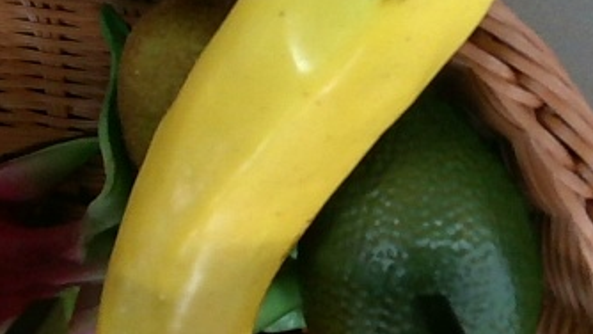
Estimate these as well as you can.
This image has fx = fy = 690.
Question: To get to the dark green avocado at (423, 242) in this view, which way must the banana at (299, 118) slide, left or right?
Answer: right

Question: If the robot picked up the dark green avocado at (423, 242), which way would it have to carry it in the image to reach the banana at (299, 118), down or up?
Answer: up

